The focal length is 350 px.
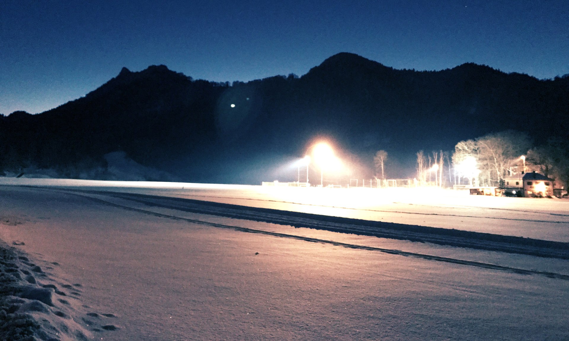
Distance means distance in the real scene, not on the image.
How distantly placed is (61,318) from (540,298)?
5.99m

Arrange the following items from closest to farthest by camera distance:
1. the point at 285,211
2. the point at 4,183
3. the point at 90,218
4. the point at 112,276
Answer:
the point at 112,276 < the point at 90,218 < the point at 285,211 < the point at 4,183

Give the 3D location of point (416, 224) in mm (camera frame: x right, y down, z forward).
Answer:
(4804, 1962, 12734)

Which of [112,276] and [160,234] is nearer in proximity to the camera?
[112,276]

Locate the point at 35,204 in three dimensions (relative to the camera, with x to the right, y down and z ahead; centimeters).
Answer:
(-1336, 182, 1870)

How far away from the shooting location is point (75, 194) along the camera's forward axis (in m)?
27.8

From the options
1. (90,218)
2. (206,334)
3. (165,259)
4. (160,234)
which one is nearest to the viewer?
(206,334)

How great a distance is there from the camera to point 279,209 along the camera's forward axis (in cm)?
1789

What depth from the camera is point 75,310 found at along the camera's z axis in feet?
13.2

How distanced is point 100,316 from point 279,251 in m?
4.58

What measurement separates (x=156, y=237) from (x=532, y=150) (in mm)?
53654

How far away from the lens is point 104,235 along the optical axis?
384 inches

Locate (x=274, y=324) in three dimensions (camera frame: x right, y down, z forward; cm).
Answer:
(-11, 169, 385)

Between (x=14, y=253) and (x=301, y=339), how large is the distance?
5874 mm

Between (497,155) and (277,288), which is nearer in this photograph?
(277,288)

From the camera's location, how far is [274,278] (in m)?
5.73

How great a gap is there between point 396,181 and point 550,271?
69.8m

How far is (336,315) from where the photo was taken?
13.5 feet

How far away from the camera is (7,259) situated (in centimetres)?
571

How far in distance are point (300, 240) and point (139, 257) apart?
4191 mm

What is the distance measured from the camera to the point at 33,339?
290 centimetres

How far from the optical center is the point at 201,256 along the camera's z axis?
7297 mm
